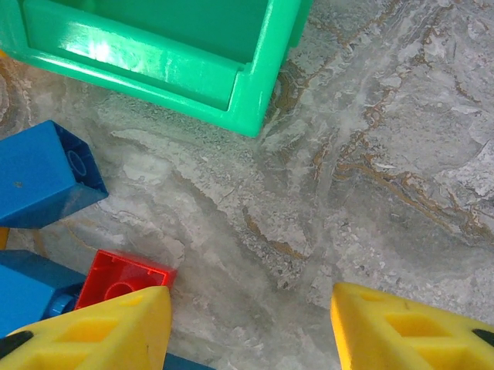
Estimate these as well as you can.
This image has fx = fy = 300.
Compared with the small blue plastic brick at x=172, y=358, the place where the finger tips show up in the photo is higher.
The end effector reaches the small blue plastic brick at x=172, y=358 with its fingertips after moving 3.6cm left, 5.9cm down and 2.1cm forward.
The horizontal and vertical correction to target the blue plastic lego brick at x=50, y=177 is 8.1cm left and 2.3cm up.
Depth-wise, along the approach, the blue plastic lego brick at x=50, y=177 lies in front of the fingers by 4.2cm.
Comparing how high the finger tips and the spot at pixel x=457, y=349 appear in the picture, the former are higher.
